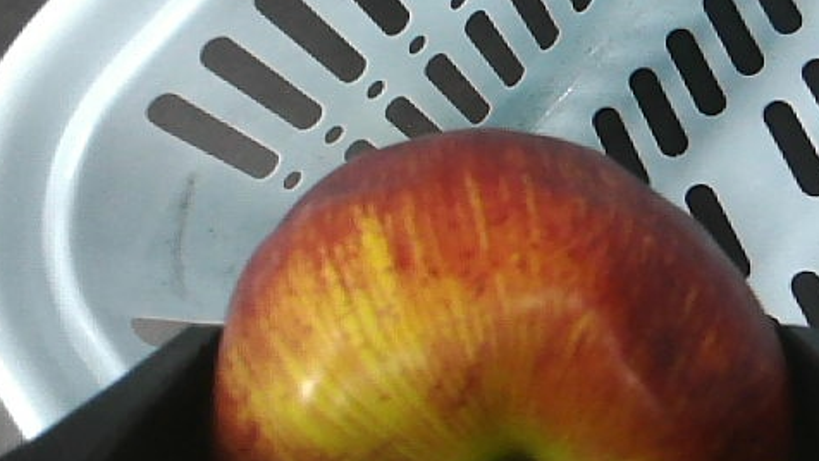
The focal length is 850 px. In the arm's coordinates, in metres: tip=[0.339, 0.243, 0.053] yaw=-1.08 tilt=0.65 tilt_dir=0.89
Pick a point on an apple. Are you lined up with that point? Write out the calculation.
Apple: pixel (499, 289)
Spot straight below the gripper: (496, 404)
Gap right in the picture ≈ 0.009 m
Gap up in the picture ≈ 0.012 m
Picture right, in the arm's axes = (cos(yaw), sin(yaw)) = (cos(-1.08), sin(-1.08)) = (0.471, -0.882)
Picture up, in the arm's axes = (-sin(yaw), cos(yaw)) = (0.882, 0.471)
Move = gap right · picture right + gap up · picture up = 0.009 · (0.471, -0.882) + 0.012 · (0.882, 0.471) = (0.015, -0.002) m
New position = tip + move = (0.339, 0.243) + (0.015, -0.002) = (0.354, 0.241) m
Length of the move = √(0.015² + (-0.002)²) = 0.015 m
Lined up (within 0.02 m)? 0.015 < 0.02, so yes
